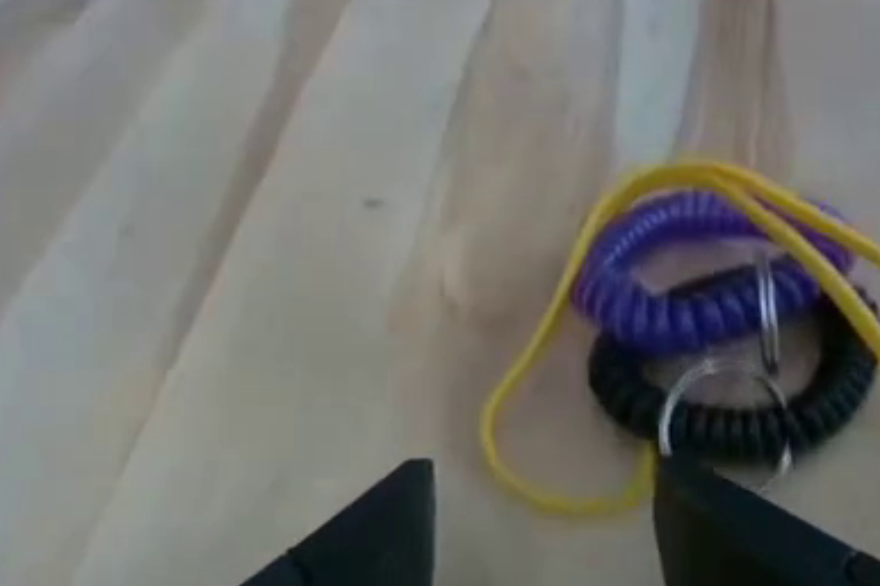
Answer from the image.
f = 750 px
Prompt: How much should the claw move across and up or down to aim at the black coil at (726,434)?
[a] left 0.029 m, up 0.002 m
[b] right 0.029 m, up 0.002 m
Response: [b]

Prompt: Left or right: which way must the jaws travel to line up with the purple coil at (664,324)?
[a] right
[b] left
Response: [a]

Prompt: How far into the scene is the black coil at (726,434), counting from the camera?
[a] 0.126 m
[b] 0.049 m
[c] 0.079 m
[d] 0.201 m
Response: [a]

